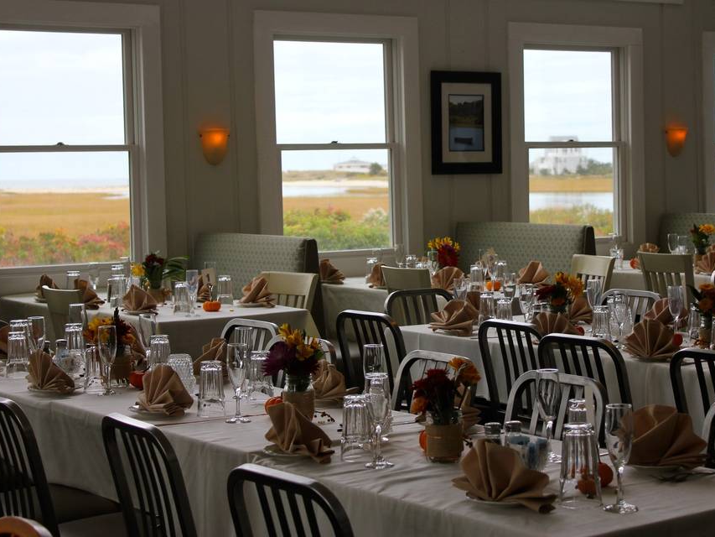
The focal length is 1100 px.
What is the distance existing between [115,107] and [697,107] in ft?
19.1

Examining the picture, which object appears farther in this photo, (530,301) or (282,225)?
(282,225)

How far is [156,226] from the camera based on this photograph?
8423 mm

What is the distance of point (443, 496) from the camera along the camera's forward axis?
95.9 inches

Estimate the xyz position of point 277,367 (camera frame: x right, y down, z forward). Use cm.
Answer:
(-23, 29, 316)

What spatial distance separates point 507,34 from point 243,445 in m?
7.50

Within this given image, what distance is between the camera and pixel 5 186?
26.4 ft

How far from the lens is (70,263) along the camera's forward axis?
27.1ft

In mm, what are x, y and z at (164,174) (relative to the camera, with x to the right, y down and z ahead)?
(-1484, -726, 8454)

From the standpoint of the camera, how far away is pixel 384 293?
714cm

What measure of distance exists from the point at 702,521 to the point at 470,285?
3.93 meters

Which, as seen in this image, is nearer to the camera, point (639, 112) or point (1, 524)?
point (1, 524)

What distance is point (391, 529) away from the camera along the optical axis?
244 centimetres

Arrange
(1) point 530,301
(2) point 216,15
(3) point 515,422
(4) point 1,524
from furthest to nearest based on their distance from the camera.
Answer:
(2) point 216,15
(1) point 530,301
(3) point 515,422
(4) point 1,524

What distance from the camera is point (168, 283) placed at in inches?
273

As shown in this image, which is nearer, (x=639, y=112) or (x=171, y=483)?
(x=171, y=483)

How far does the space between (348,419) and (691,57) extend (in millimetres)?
9063

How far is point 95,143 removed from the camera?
8363mm

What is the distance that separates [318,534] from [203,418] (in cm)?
124

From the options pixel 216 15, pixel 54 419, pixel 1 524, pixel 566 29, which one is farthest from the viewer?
pixel 566 29

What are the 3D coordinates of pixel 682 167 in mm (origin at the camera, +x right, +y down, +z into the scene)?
(3231, -1003, 10880)

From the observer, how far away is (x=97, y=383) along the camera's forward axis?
155 inches

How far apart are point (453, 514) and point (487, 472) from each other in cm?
14
